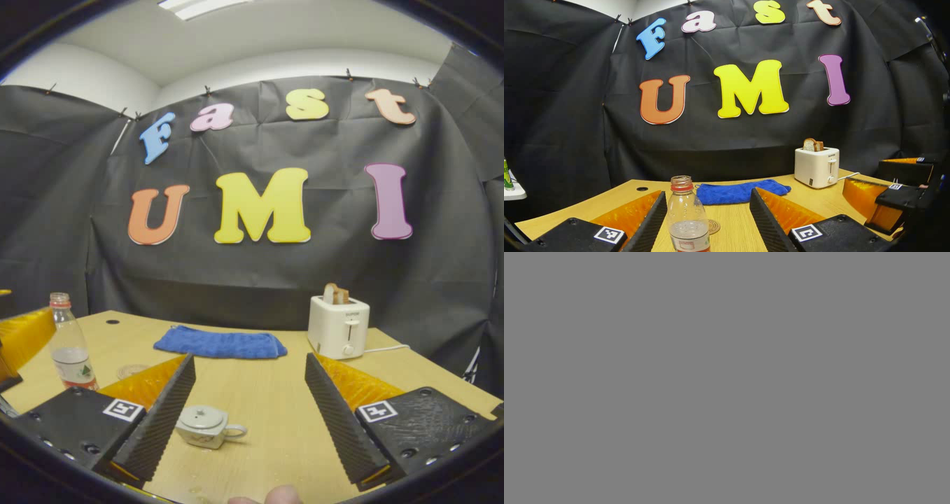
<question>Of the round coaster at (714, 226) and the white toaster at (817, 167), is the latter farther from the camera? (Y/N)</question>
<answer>Y</answer>
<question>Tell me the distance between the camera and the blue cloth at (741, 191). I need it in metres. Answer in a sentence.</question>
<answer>I'd say 0.546 m.</answer>
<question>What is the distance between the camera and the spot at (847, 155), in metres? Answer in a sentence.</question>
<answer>Its depth is about 0.698 m.</answer>
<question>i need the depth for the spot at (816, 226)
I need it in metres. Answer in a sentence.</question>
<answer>I'd estimate 0.069 m.</answer>
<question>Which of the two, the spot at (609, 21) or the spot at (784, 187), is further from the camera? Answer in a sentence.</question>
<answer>The more distant is the spot at (609, 21).</answer>
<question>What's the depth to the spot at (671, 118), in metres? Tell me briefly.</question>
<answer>Approximately 0.762 m.</answer>
